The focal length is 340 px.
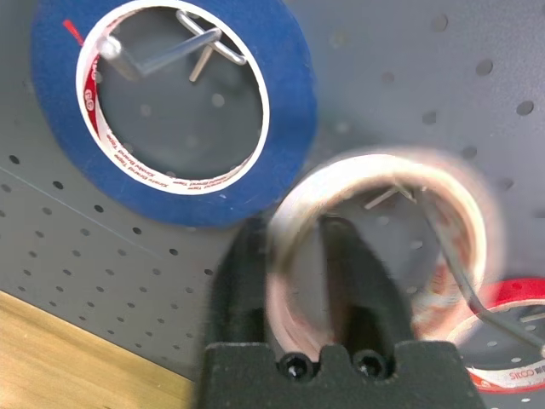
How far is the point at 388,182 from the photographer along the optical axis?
0.14m

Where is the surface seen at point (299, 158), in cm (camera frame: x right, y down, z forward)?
(1.3, -1.8, 14.6)

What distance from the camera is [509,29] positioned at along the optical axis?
4.65 inches

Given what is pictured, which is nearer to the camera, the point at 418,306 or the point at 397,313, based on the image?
the point at 397,313

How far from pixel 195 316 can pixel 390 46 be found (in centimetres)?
20.2

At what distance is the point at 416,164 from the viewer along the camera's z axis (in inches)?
5.53

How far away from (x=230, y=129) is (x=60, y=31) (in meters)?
0.07

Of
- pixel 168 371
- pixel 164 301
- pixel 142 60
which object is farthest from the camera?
pixel 168 371

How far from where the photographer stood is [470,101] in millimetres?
133

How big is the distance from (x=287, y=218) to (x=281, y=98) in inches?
1.95

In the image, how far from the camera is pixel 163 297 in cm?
23.0

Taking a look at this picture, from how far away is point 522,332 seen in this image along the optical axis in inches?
7.97

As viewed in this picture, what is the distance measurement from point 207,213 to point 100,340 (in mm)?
184

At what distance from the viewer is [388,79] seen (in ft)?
0.43

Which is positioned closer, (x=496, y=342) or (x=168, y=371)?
(x=496, y=342)

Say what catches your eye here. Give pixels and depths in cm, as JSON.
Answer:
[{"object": "white tape roll", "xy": [382, 246], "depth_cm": 17.8}, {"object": "metal hook", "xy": [455, 271], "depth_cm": 15.7}]

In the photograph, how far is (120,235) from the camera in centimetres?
20.2

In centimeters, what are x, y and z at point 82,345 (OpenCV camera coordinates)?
(-14.6, 11.4, 26.4)
